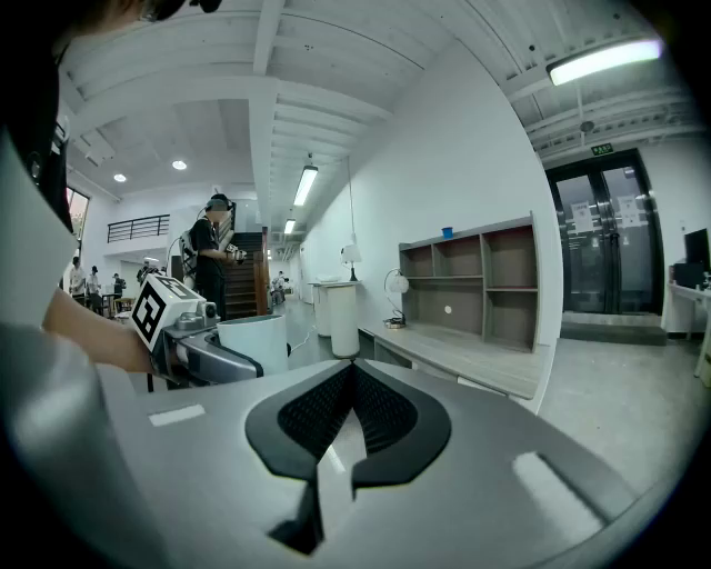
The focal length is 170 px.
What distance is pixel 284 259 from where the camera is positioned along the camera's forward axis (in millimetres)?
4192

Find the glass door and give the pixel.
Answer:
(607,249)

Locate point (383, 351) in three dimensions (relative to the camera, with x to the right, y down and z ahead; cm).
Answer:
(18.5, 48.9, 109.8)

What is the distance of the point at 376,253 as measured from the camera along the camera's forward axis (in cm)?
174.5

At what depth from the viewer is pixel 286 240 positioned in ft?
13.580

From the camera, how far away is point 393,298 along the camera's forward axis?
1546 millimetres

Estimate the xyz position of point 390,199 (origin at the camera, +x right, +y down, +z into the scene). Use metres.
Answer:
(0.312, -0.758, 1.459)

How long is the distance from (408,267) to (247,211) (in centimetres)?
489.3

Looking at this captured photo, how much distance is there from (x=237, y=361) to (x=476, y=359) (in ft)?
2.653

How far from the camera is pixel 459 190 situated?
872mm

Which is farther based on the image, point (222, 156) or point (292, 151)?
point (222, 156)

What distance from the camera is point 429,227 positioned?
3.688ft

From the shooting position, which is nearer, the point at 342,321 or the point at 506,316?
the point at 506,316

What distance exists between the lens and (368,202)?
1.796 metres

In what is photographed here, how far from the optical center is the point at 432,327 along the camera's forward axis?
1.059 m

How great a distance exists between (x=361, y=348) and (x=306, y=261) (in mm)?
2982

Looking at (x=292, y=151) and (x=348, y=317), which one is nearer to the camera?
(x=348, y=317)

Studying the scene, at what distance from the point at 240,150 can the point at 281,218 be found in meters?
1.868
